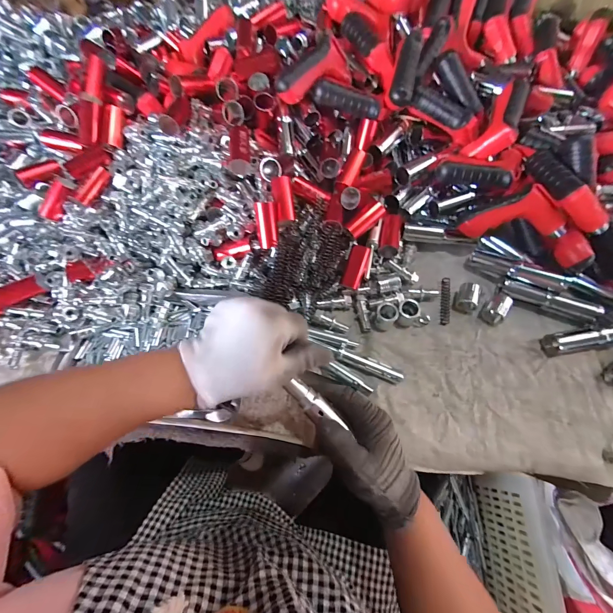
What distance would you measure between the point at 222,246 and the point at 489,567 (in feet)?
3.016

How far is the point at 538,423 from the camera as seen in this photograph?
0.366 metres

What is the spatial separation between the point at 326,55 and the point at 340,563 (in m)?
0.736

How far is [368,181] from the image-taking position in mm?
468

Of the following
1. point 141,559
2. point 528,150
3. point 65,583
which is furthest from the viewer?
point 528,150

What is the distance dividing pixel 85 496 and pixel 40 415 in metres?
0.364

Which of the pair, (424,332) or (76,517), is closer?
(424,332)

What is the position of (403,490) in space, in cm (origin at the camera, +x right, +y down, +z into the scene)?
(8.7, 16.7, 27.2)

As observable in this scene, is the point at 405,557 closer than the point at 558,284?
Yes

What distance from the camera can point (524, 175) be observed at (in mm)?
469

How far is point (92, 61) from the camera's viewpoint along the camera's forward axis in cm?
44.4

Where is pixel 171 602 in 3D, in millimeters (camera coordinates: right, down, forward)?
(-84, 186, 189)

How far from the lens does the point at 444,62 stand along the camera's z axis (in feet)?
1.507

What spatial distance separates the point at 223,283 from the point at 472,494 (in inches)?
32.25

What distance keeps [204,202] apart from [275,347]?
29.2cm

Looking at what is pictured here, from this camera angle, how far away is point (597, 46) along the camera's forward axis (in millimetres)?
581

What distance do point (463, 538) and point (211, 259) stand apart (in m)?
0.876

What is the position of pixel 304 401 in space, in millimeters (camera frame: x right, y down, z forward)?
(-2, 92, 289)

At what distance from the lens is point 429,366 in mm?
404

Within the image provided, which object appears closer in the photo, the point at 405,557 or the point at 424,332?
the point at 405,557

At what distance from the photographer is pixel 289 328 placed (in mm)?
259

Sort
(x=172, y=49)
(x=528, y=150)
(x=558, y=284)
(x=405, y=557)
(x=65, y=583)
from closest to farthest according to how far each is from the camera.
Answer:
(x=65, y=583) < (x=405, y=557) < (x=558, y=284) < (x=528, y=150) < (x=172, y=49)

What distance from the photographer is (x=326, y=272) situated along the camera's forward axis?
0.446 meters
